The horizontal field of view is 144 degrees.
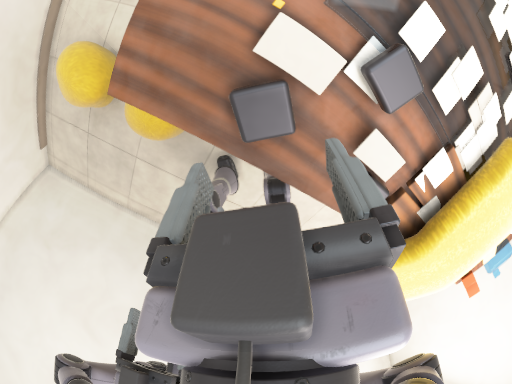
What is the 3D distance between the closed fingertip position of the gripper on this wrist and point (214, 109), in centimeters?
15.3

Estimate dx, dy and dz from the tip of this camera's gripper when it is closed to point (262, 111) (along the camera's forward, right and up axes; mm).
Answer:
(80, 0, 78)

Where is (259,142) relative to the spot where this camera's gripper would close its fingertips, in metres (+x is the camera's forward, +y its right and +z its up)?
(0.137, -0.002, 0.052)

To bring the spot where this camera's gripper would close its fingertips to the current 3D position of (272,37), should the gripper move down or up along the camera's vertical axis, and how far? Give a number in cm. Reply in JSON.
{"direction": "up", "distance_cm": 15.2}

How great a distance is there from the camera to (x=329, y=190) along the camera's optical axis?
1.152ft

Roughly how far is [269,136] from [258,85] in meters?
0.069

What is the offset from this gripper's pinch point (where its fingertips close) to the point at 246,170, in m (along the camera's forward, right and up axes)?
(1.116, -0.067, 0.114)

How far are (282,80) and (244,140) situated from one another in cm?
9.3

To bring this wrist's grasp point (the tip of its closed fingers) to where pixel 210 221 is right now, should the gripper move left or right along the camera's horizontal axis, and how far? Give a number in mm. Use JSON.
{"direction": "left", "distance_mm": 21}

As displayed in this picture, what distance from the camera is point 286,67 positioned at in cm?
20.6

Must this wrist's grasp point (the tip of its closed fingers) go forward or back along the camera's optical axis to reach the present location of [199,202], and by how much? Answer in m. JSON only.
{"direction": "back", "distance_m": 0.020}

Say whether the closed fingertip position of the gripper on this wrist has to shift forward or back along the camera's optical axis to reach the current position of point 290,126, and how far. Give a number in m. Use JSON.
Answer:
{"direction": "forward", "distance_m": 0.092}

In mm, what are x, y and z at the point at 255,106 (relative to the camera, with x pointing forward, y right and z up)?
(233, -1, 104)

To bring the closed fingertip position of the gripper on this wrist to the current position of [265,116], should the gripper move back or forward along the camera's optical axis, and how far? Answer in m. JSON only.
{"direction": "forward", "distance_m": 0.085}

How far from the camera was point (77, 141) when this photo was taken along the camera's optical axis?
3.582 ft

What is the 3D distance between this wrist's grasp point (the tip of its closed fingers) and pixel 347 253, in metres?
0.107

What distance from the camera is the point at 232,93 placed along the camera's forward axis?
225 mm

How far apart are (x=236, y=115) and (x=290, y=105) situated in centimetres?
6.8

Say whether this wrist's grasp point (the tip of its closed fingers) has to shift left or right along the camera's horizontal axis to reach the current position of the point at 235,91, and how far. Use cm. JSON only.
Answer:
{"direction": "left", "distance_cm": 3.2}

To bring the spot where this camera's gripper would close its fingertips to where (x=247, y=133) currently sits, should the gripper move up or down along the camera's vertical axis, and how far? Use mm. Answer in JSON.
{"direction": "up", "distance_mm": 55}
